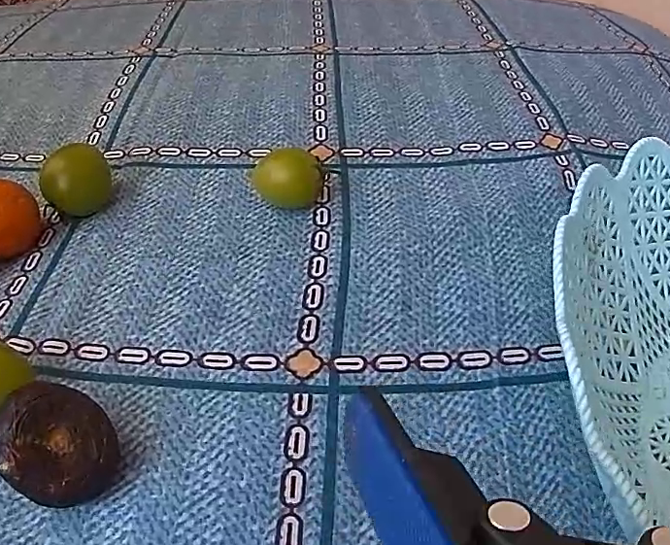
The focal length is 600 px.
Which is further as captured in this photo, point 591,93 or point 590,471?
point 591,93

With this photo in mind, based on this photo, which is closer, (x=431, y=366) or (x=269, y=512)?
(x=269, y=512)

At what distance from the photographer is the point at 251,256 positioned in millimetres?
253

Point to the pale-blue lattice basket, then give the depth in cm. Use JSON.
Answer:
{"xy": [657, 230], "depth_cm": 22.0}

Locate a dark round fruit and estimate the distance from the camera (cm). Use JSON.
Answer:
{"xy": [58, 441], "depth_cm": 16.2}

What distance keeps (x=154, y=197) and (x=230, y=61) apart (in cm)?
14.7

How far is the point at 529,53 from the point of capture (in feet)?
1.284

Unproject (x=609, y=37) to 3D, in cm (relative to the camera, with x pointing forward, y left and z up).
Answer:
(42.9, -23.8, 18.1)

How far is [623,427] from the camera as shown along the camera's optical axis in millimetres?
184

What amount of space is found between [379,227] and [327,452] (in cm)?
11.1

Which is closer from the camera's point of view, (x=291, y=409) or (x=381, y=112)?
(x=291, y=409)

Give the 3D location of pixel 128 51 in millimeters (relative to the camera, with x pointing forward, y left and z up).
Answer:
(391, 143, 160)

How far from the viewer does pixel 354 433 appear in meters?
0.116

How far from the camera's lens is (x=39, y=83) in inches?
13.82

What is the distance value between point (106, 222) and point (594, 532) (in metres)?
0.243

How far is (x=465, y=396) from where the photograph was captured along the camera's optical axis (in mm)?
208

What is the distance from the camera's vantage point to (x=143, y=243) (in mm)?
255

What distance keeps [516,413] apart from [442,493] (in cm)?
12.4

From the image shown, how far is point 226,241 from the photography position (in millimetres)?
258
